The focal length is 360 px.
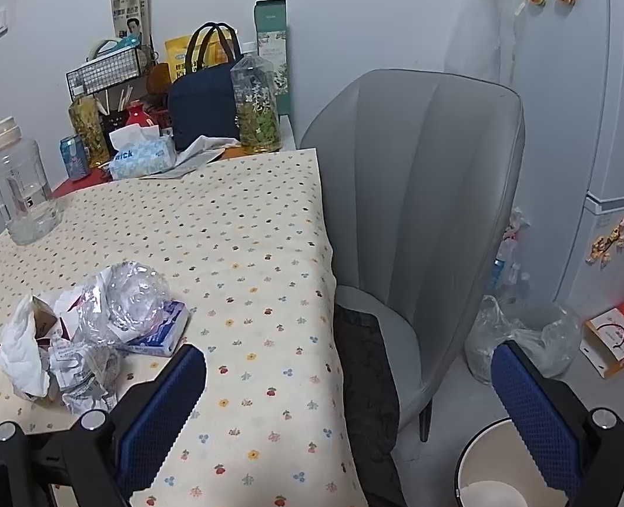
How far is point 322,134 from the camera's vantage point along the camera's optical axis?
2.329 ft

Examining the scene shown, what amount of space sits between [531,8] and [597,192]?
0.583 m

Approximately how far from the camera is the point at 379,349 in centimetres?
62.0

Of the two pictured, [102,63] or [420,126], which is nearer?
[420,126]

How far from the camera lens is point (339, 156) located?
2.319 feet

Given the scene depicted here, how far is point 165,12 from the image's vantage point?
0.862m

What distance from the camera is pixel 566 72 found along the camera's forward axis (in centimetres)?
70.2

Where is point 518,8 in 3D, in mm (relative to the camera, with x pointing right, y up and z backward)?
(568, 697, -721)

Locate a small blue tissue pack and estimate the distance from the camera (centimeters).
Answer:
(160, 335), 29.0 centimeters

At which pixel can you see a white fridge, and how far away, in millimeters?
(594,85), 618 millimeters

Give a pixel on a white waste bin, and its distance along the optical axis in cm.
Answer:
(499, 497), 54.4 cm

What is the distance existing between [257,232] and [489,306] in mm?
763

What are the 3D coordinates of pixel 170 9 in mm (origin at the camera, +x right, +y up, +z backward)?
(-457, 734, -859)

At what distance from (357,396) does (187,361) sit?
401 mm

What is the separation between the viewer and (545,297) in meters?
1.006

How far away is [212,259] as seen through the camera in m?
0.412

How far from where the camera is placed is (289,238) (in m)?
0.437

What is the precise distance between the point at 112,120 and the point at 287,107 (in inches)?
20.90

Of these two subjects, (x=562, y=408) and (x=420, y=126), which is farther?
(x=420, y=126)

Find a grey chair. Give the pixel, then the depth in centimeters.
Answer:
[422,203], 59.8 centimeters

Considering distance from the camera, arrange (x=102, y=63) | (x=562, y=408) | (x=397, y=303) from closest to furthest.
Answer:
(x=562, y=408), (x=397, y=303), (x=102, y=63)
